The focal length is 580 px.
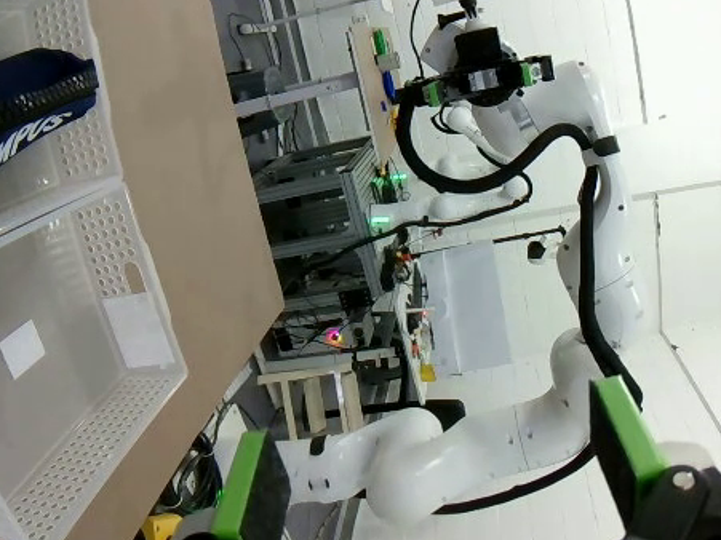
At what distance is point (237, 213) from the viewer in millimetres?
917

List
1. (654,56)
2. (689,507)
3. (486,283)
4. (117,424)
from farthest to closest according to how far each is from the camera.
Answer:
(654,56) → (486,283) → (117,424) → (689,507)

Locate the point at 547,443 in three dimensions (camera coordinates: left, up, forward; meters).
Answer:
(-0.258, -0.244, 0.756)

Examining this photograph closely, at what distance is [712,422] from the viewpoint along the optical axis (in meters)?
2.55

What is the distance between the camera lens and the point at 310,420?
2.25 metres

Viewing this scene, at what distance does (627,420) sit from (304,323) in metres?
2.26

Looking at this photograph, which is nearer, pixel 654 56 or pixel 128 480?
pixel 128 480

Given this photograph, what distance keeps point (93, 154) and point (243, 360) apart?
424 millimetres

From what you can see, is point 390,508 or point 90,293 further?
point 390,508

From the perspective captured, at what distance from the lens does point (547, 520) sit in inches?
95.00

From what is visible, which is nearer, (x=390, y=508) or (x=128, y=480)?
(x=128, y=480)

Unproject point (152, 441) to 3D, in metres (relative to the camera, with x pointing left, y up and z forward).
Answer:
(0.236, -0.194, 0.610)

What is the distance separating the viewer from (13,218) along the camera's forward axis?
0.42 metres

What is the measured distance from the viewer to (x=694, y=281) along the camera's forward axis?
11.097ft

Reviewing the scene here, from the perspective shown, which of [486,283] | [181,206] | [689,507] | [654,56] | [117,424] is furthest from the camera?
[654,56]

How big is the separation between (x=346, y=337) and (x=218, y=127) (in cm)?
150.8

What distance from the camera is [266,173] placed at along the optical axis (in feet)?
8.42

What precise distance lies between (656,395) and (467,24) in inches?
114.36

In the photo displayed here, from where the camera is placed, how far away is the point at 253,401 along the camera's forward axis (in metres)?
2.15

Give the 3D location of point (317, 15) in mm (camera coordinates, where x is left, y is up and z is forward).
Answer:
(296, 1626, 3466)

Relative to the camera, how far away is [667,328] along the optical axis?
3496mm

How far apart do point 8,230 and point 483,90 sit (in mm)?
499

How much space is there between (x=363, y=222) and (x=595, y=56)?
78.82 inches
